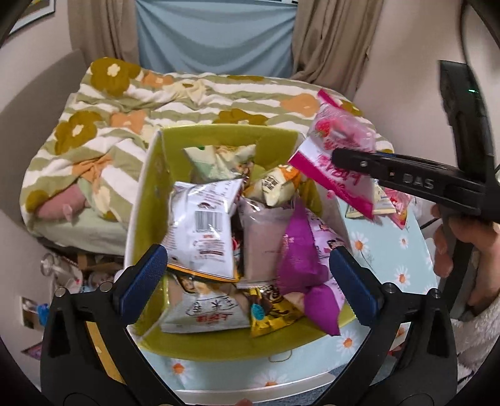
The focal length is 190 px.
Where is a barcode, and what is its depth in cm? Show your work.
Pixel: (205, 220)
Edges: (195, 221), (221, 221)
Size in the image = 221 - 195 = 26 px
True size ≈ 2.7 cm
Distance from the camera = focal length * true size / size in the image = 190 * 2.7 / 26 = 19.7 cm
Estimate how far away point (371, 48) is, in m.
0.938
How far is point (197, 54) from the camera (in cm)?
115.7
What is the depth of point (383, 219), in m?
0.392
